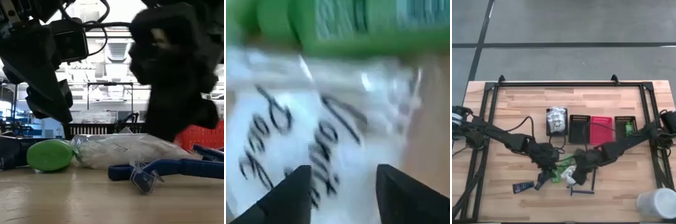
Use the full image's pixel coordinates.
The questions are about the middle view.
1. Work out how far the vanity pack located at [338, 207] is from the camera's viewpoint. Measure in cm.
Its depth is about 11.1 centimetres.
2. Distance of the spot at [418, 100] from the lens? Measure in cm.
Estimated at 11.9 centimetres.
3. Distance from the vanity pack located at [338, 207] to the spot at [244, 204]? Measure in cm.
Best guess: 3.8 centimetres.
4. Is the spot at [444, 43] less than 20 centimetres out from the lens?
yes
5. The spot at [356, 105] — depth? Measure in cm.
I'd say 11.2 centimetres.
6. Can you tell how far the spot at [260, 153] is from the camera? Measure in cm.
That's 11.6 centimetres.
